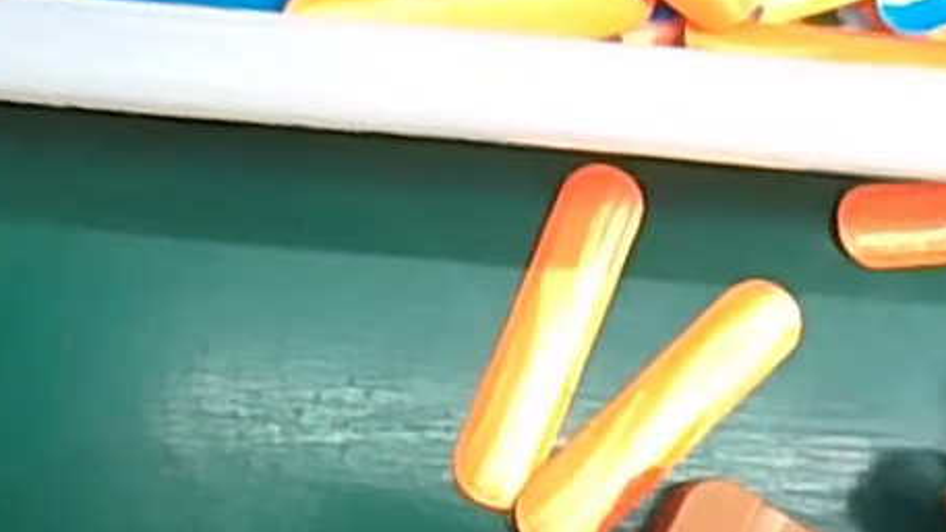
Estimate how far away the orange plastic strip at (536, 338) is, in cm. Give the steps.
Opposite edges: (616, 167), (480, 507)
True size ~ 6.5 cm
Size in the image = sqrt((616 - 480)**2 + (507 - 167)**2) = 366 px
Focal length ~ 1410 px
Distance = focal length * true size / size in the image = 1410 * 6.5 / 366 = 25.0 cm
